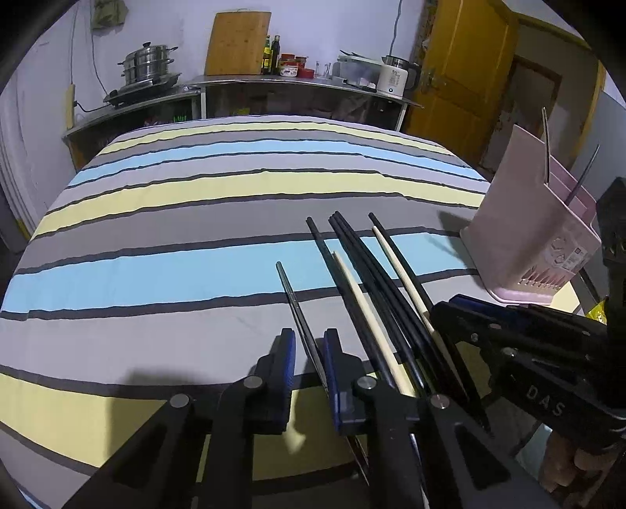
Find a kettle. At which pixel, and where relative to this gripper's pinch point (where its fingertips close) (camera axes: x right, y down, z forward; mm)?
(395, 78), offset (424, -997, 710)

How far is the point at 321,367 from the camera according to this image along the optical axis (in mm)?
120

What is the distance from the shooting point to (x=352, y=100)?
46.24 inches

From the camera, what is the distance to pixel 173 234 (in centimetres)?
16.4

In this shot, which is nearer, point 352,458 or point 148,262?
point 352,458

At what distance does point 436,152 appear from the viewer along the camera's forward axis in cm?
42.0

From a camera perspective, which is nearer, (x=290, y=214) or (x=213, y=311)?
(x=213, y=311)

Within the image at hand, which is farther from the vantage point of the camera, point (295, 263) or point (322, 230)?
point (322, 230)

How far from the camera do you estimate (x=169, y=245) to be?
0.157 metres

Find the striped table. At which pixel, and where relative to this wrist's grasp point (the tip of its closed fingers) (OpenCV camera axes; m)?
(195, 204), offset (-0.101, -0.096, 0.058)

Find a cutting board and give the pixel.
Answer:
(236, 43)

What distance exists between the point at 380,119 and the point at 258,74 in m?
0.812

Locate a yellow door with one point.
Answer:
(462, 71)

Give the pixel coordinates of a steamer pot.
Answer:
(148, 67)

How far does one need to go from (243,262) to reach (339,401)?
113 mm

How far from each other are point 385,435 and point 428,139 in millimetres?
1697

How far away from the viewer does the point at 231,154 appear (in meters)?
0.259

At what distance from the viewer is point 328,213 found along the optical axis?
202 mm

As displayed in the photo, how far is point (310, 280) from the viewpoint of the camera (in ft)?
0.511

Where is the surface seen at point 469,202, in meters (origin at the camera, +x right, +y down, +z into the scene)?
(0.233, -0.103, 0.283)

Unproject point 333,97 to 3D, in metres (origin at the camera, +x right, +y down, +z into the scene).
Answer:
(0.143, -1.054, 1.153)

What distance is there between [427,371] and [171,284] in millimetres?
169
